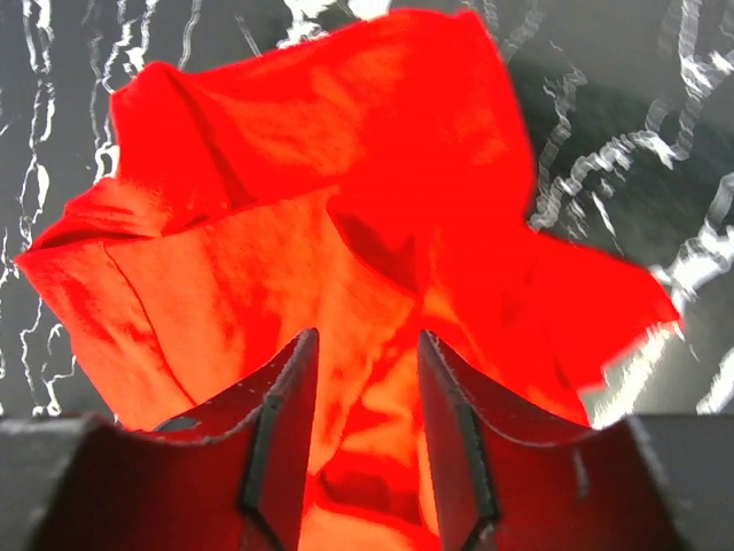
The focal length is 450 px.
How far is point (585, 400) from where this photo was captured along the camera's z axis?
0.233m

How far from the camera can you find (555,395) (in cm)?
22.8

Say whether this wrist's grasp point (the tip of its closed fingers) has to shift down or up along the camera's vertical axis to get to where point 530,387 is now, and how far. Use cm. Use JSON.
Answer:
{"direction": "down", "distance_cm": 3.5}

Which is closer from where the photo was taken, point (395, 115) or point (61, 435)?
point (61, 435)

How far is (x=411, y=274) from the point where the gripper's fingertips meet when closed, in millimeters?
87

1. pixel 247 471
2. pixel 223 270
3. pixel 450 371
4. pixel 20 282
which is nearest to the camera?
pixel 247 471

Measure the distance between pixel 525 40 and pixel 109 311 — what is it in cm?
28.0

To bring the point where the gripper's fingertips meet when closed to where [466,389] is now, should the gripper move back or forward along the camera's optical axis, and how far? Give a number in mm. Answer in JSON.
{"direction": "back", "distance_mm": 56}

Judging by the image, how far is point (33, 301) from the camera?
31.2cm

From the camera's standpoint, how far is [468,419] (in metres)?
0.078

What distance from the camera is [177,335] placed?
26.3 centimetres

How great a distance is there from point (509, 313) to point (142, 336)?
219 millimetres

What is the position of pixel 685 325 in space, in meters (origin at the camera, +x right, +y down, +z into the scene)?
(0.151, 0.022, 0.214)

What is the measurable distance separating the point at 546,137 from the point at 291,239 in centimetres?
13.6

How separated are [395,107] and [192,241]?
0.125 metres

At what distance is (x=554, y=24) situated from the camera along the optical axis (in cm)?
19.9

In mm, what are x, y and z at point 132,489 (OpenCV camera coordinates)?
(-22, 19, 40)

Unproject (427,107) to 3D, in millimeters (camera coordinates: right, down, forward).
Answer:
(27, -83, 216)

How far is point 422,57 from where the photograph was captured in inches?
8.28

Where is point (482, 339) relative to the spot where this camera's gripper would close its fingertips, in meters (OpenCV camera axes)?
(0.056, 0.010, 0.073)

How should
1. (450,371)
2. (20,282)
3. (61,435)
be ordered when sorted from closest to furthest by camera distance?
(61,435) → (450,371) → (20,282)

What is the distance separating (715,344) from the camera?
21.2cm

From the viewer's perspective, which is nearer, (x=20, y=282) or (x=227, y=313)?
(x=227, y=313)

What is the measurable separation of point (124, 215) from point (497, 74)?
215 millimetres

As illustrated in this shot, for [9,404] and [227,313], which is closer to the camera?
[227,313]

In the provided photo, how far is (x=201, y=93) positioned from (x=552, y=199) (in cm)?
18.6

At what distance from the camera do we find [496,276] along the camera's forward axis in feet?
0.723
